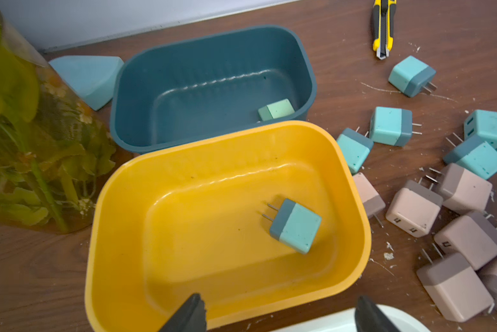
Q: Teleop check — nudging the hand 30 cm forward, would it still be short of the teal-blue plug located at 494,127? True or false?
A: false
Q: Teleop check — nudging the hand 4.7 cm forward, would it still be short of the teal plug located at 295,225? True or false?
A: true
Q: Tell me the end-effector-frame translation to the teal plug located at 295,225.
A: Move 2.1 cm right, 5.6 cm down and 11.6 cm forward.
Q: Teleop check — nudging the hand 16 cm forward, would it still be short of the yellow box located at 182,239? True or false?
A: false
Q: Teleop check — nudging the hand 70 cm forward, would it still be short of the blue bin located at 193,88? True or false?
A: false
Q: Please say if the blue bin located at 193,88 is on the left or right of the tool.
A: I'm going with left.
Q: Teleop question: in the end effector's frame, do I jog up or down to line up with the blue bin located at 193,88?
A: In the gripper's own frame, the vertical direction toward the blue bin located at 193,88 is up.
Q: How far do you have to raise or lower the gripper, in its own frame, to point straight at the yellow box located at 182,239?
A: Shift 8.7 cm down.
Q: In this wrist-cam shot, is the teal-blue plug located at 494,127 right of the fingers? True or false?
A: true
